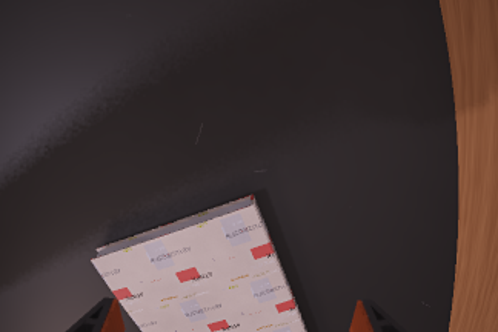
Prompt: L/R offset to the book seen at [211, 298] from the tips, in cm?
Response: 1.9 to the left

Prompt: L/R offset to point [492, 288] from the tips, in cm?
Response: 24.6 to the right

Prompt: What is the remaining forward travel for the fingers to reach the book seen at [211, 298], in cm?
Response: 10.5

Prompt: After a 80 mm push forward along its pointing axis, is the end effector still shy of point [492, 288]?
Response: Yes

